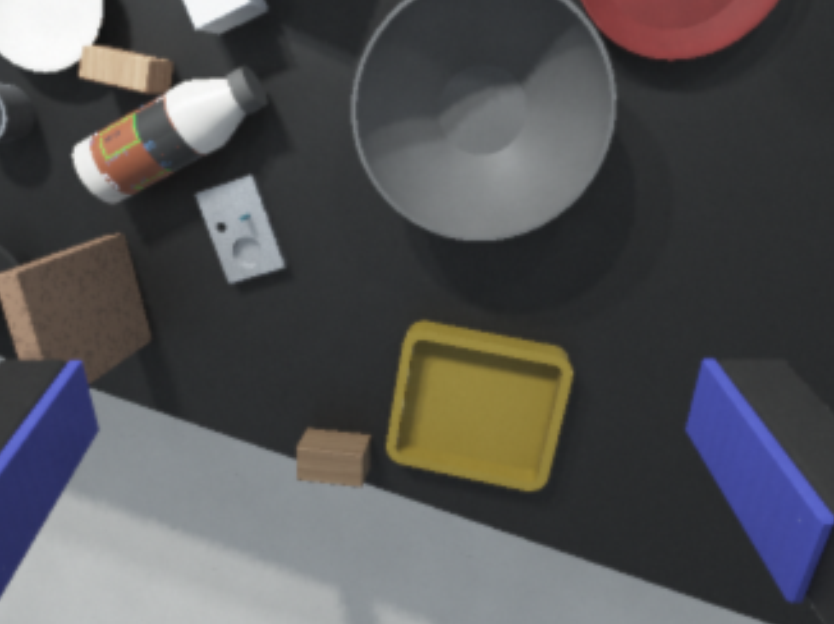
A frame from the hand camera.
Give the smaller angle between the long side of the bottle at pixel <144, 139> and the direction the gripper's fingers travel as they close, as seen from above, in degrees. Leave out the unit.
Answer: 27
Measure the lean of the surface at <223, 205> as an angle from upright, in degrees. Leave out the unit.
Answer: 90
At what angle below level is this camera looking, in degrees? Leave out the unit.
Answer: 71
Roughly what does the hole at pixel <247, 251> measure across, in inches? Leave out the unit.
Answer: 1.0
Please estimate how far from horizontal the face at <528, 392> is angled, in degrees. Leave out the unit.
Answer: 0
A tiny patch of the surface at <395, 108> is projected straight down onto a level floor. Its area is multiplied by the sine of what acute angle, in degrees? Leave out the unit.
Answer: 43
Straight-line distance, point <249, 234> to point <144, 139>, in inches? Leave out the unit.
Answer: 3.9
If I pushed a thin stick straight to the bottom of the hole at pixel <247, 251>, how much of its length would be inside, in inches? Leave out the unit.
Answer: 0.3
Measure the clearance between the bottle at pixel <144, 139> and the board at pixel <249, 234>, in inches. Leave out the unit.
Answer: 0.9
